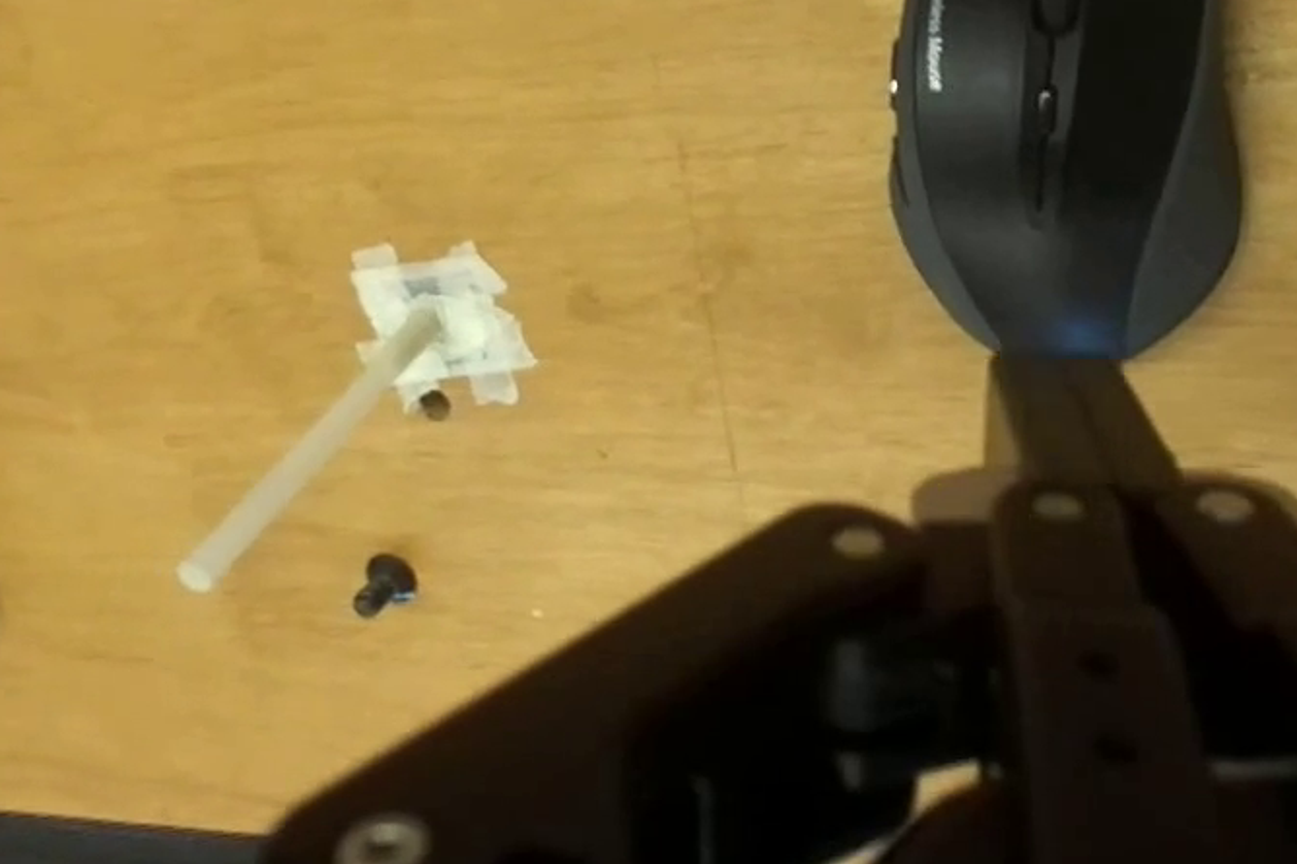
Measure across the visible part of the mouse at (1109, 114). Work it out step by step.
Actual size ≈ 6.5 cm
Opposite edges: (896, 118), (1232, 112)
Size in pixels = √((1232 − 896)² + (118 − 112)²) = 336 px
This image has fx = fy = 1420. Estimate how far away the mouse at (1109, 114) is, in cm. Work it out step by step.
Depth = focal length × actual size / size in pixels = 1420 × 6.5 / 336 = 27.5 cm
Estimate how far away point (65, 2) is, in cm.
36.0
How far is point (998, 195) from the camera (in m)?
0.27
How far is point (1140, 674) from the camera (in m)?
0.10
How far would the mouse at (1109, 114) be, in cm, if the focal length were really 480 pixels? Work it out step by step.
Depth = focal length × actual size / size in pixels = 480 × 6.5 / 336 = 9.3 cm
